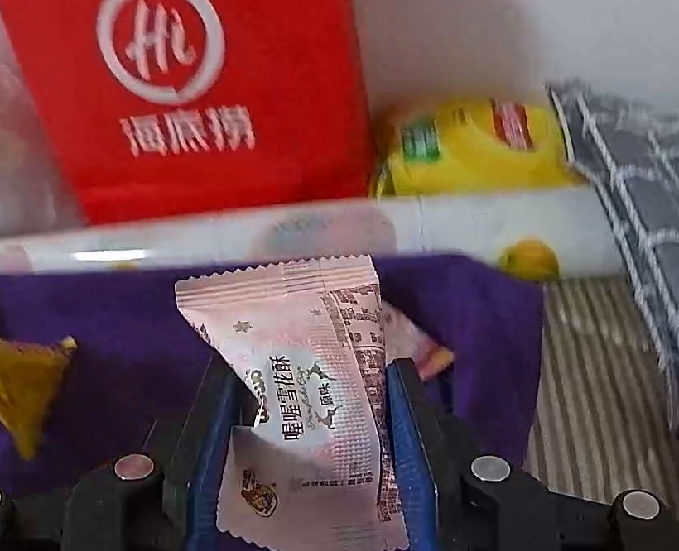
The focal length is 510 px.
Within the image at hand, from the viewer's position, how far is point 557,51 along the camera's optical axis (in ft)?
1.169

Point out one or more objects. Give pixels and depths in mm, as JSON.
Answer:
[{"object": "yellow pack", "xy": [475, 143], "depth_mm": 336}, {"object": "yellow wrapper", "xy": [16, 389], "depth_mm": 224}]

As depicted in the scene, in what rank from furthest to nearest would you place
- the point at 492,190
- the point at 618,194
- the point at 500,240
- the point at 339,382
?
the point at 492,190
the point at 500,240
the point at 618,194
the point at 339,382

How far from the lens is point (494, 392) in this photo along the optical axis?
8.51 inches

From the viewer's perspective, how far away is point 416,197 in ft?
1.013

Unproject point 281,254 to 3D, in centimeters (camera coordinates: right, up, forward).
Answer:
(-3.3, 1.2, 28.7)

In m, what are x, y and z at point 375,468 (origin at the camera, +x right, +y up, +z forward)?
(0.008, -0.041, 0.103)

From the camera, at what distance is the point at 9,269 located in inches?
12.17

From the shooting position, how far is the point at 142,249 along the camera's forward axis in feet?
0.993

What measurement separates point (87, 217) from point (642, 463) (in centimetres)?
40.9

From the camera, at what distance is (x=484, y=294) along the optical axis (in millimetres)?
257

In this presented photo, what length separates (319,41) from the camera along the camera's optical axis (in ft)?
0.846

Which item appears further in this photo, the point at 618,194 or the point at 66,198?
the point at 66,198

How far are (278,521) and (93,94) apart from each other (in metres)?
0.298

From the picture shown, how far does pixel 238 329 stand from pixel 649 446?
0.715 ft

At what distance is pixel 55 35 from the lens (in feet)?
0.862

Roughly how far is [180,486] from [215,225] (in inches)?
9.57
